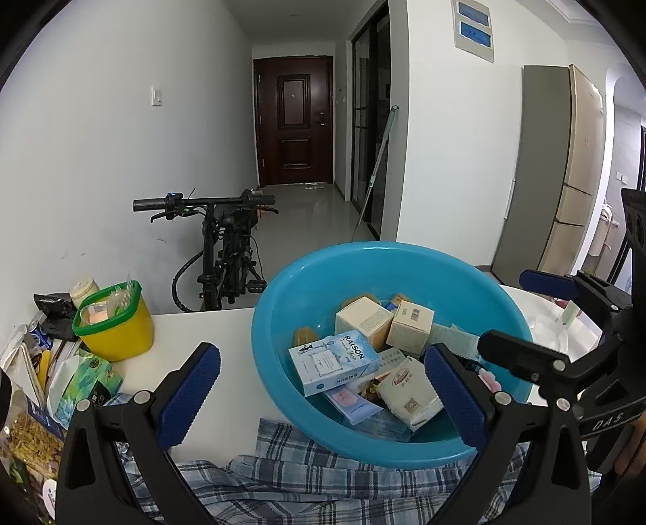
Which is farther away in this picture, the yellow tub at 115,323 or the white table at 226,330? Answer: the white table
Give the depth of the plaid cloth at 291,476 relative to the camera. (in mm) Answer: about 191 millimetres
Tell me which of pixel 418,407 and pixel 334,216 sits nearer to the lens. Answer: pixel 418,407
Say whether pixel 317,125 is located less than 2000 millimetres from the camera that shot this. Write 1 for yes and 0 for no. Answer: 0
Estimate how far from the lens pixel 197,294 is. (in mm) Answer: about 1365 millimetres
Give me the range from the camera to pixel 114,282. (in mm) Answer: about 618 millimetres
